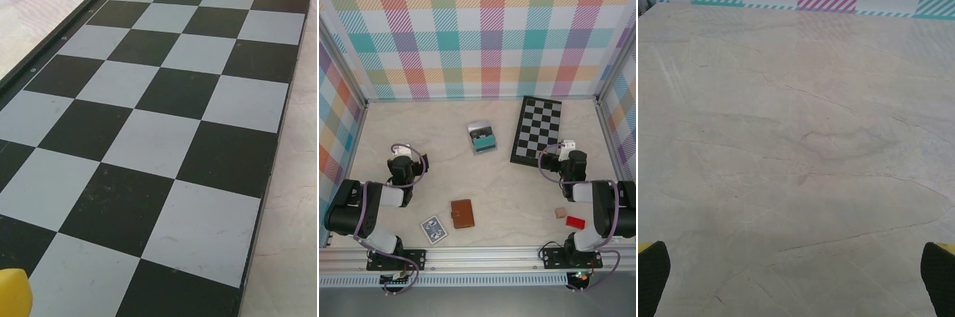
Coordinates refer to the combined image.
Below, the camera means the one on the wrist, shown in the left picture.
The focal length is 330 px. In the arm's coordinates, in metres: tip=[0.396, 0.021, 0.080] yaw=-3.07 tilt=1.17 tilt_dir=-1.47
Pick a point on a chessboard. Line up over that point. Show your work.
Chessboard: pixel (168, 127)
Where the gripper would land: (200, 314)
Offset right in the picture ≈ -0.014 m
Offset up in the picture ≈ 0.092 m
Picture right, in the arm's axes = (cos(yaw), sin(yaw)) = (cos(-3.07), sin(-3.07)) = (-0.997, -0.072)
Picture up, in the arm's axes = (-sin(yaw), cos(yaw)) = (0.072, -0.997)
Move = offset right × picture right + offset up × picture up = -0.014 × (-0.997, -0.072) + 0.092 × (0.072, -0.997) = (0.021, -0.091) m
Goal = tip + move = (0.396, 0.021) + (0.021, -0.091) = (0.417, -0.070) m
Length of the move = √(0.021² + (-0.091)²) = 0.093 m
Lined up to begin with (within 0.02 m)? 0.093 ≥ 0.02, so no
